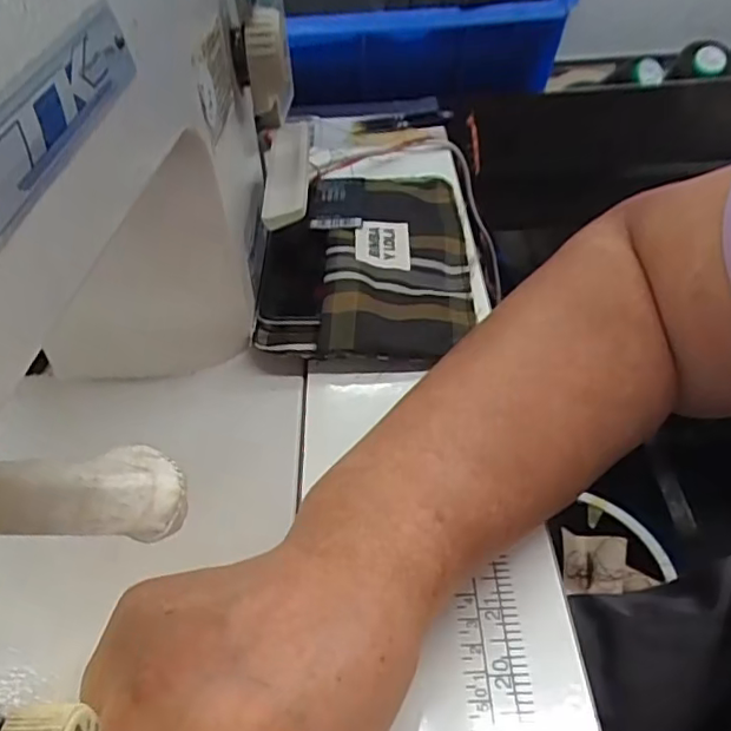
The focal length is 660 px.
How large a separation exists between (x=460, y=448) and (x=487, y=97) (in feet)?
1.677

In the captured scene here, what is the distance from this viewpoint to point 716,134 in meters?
0.846

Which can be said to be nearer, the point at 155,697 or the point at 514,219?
the point at 155,697

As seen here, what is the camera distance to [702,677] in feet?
1.231

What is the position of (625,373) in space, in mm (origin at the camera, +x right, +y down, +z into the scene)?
(111, 3, 280)

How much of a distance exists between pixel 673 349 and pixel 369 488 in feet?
0.535

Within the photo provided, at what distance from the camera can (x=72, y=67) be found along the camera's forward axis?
0.556 ft

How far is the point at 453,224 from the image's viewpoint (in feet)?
1.491

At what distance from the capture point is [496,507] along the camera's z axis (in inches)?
9.24

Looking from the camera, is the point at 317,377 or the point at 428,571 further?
the point at 317,377

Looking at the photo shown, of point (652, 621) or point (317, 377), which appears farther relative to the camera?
point (652, 621)

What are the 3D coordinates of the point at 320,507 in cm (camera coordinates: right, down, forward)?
(-1.6, 5.0, 23.4)

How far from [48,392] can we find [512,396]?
25.1 cm

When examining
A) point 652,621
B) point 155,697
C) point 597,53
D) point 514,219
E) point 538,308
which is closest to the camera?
point 155,697

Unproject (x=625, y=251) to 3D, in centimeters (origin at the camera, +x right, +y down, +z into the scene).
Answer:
(11.9, -5.2, 30.0)

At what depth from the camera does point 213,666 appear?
0.174 metres

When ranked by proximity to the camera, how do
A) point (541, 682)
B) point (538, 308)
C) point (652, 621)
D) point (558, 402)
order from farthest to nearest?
point (652, 621) > point (538, 308) > point (558, 402) > point (541, 682)

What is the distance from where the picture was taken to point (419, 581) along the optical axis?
0.211 metres

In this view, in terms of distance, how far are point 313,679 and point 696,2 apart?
38.82 inches

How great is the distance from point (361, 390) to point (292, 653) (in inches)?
7.11

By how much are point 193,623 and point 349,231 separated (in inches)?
11.10

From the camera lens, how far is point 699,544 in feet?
2.947

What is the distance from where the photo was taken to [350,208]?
0.446m
